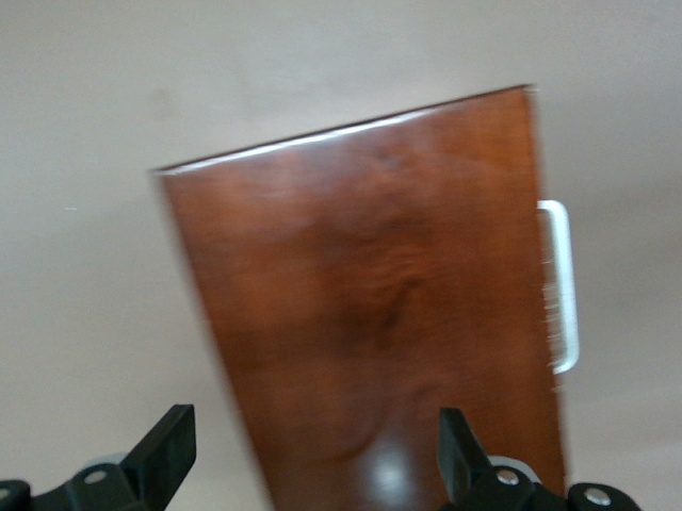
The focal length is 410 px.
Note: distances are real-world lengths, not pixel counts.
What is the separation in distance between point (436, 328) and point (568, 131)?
12.76 inches

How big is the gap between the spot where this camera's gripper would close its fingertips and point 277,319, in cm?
14.6

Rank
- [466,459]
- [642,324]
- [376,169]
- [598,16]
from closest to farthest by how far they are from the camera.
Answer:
[466,459]
[376,169]
[598,16]
[642,324]

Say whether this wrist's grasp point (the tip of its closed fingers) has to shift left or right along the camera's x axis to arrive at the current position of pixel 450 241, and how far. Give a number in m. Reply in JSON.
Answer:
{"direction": "right", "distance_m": 0.085}

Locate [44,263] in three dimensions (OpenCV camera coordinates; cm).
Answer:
(-36.9, 0.4, 50.4)

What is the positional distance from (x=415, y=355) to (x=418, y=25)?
0.353 m

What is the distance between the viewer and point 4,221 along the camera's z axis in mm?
489

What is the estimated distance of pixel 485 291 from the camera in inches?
11.87

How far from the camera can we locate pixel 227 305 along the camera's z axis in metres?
0.300

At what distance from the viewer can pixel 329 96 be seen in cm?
46.1

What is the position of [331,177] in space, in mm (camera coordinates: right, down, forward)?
(-8, -56, 278)

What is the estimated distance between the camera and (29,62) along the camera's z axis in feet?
1.457

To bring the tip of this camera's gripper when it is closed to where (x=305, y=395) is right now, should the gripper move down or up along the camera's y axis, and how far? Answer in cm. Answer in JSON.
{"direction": "down", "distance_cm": 4.3}

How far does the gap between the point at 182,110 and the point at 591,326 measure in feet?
1.889

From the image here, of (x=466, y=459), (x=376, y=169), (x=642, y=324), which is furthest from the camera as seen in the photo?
(x=642, y=324)

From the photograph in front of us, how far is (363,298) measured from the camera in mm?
301

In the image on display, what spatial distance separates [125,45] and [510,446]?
0.548 meters

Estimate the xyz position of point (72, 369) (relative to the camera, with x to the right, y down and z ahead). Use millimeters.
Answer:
(-360, 146, 543)

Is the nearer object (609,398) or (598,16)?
(598,16)

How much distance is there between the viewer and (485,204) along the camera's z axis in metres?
0.285

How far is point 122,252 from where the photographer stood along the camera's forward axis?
50.3 cm

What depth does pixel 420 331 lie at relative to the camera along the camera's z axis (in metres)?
0.309

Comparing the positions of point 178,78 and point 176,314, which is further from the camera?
point 176,314

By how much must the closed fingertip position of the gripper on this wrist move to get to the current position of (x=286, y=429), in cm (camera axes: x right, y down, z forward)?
(-3.6, 7.3, 16.5)

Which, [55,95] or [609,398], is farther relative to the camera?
[609,398]

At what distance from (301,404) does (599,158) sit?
0.440m
